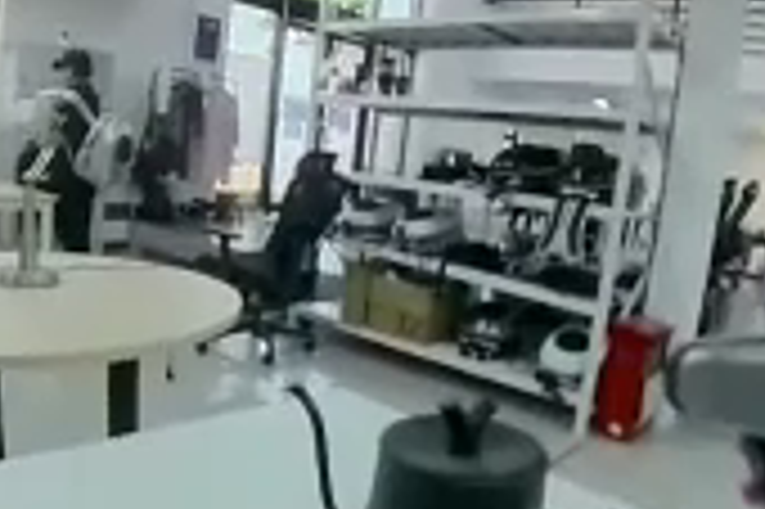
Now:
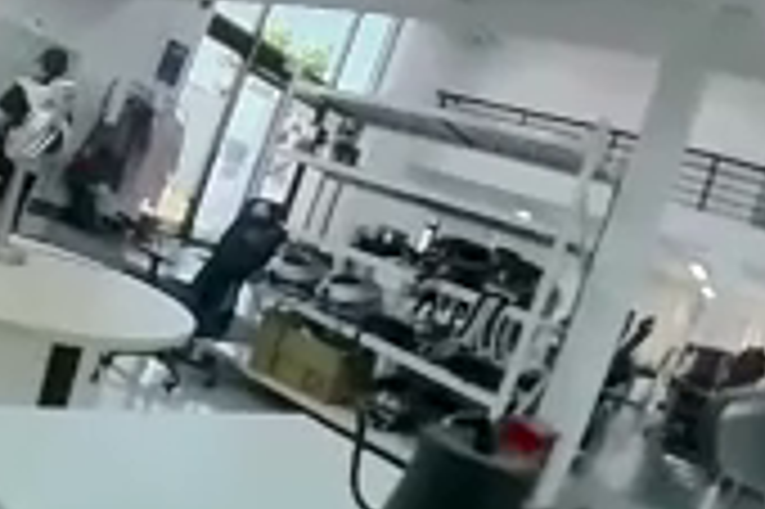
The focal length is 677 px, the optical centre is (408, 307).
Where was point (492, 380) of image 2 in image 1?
[589, 286]
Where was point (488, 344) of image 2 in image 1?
[577, 249]
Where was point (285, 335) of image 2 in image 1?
[373, 283]
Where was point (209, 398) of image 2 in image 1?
[311, 362]
